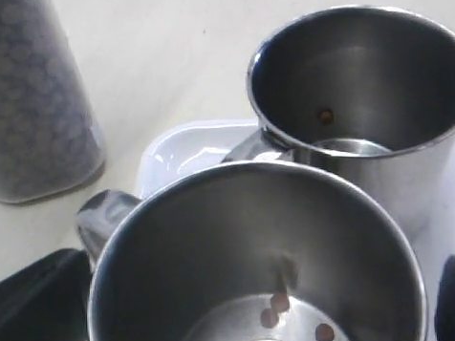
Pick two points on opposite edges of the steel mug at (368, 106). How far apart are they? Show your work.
True span ≈ 8.1 cm
Endpoints: (253, 58), (452, 142)
Span in the image = √((452 - 253)² + (142 - 58)²) = 216 px
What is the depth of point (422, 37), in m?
0.20
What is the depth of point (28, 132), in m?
0.21
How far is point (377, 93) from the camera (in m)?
0.23
